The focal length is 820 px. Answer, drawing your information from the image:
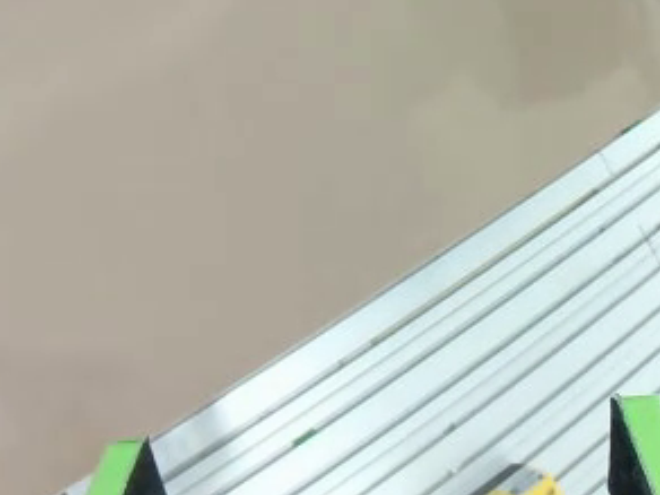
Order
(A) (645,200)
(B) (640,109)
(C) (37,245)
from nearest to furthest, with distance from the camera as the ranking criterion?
(C) (37,245) → (B) (640,109) → (A) (645,200)

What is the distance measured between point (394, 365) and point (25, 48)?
352mm

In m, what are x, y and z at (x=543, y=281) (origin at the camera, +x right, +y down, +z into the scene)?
(0.175, 0.029, 0.660)

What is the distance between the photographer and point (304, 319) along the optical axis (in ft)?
1.512

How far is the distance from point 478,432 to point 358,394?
0.343 ft

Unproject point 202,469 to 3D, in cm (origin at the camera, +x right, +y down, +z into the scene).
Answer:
(-9.3, 16.0, 57.5)

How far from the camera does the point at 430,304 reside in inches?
24.89

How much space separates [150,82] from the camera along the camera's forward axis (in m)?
0.450

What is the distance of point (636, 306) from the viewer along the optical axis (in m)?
0.683

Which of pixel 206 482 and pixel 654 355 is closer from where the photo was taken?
pixel 206 482

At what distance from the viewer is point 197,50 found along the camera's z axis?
1.505 ft

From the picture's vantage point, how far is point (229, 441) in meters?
0.582

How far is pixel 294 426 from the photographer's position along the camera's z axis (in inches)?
23.47

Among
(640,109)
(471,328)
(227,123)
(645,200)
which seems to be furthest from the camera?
(645,200)

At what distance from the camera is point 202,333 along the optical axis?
445 mm

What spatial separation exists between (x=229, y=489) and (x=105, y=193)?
254 millimetres

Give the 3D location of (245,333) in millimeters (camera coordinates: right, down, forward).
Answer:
(-47, 48, 451)

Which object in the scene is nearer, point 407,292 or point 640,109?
point 640,109

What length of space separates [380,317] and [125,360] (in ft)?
0.790

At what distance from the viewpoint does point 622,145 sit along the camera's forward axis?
27.30 inches

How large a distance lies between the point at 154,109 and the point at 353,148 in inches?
4.63

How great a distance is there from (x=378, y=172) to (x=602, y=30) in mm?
201

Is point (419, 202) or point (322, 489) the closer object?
point (419, 202)
